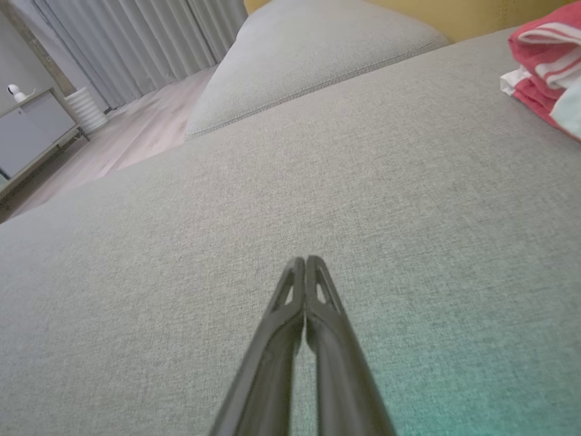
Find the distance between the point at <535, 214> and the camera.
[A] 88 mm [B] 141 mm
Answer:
B
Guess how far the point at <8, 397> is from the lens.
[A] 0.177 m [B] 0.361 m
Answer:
A
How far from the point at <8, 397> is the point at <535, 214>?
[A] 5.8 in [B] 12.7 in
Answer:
B
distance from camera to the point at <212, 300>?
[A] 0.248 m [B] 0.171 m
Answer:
B
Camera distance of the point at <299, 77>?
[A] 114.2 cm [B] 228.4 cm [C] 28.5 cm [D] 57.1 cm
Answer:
D
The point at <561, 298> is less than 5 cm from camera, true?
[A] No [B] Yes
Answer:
A
